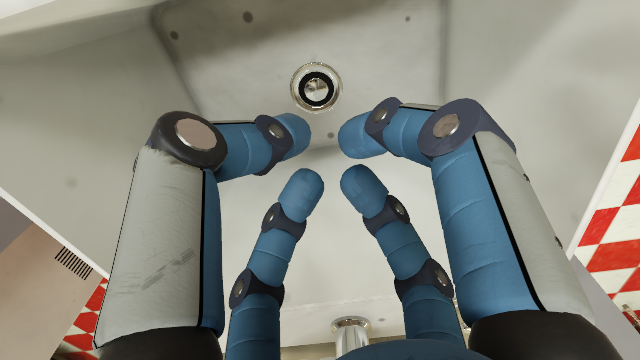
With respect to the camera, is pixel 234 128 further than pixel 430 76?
No

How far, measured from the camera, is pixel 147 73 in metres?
0.41

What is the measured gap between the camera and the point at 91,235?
0.30 m

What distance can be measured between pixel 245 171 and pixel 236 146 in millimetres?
11

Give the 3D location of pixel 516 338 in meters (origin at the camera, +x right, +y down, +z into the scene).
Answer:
(0.028, 0.022, 0.040)

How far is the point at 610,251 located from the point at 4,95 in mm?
2459

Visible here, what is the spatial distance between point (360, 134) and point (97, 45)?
1.253 ft

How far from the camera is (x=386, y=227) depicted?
0.13 meters

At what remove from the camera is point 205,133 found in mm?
74

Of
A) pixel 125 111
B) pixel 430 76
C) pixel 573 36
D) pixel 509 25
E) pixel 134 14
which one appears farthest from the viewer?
pixel 430 76

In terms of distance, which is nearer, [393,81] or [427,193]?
[427,193]

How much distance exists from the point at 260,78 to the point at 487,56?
13.09 inches

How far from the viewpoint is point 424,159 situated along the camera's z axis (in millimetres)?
82

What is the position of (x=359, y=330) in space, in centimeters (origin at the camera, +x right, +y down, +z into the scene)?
(4.9, 18.7, 35.7)

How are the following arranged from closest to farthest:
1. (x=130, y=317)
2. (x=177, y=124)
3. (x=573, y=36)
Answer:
1. (x=130, y=317)
2. (x=177, y=124)
3. (x=573, y=36)

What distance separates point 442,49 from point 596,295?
0.41 m

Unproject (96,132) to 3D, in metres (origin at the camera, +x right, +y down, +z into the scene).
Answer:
(-0.247, -0.053, 0.319)

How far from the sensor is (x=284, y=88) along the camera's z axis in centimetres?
49.6

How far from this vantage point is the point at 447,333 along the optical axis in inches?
3.84

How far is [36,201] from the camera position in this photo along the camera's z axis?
25.4 cm

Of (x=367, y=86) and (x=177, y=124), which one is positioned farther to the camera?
(x=367, y=86)

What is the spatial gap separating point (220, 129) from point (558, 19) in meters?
0.29

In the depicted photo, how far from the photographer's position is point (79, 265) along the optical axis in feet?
5.09
